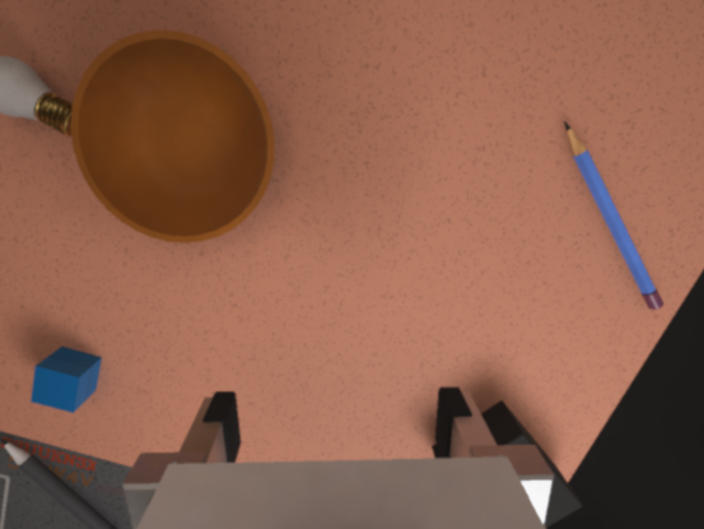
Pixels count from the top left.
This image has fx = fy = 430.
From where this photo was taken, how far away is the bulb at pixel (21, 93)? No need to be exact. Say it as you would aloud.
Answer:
Eighteen centimetres
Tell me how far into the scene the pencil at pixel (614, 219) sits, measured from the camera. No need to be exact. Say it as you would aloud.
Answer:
Twenty-two centimetres
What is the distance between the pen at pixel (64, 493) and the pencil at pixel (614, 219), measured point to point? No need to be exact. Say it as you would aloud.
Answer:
Thirty-four centimetres
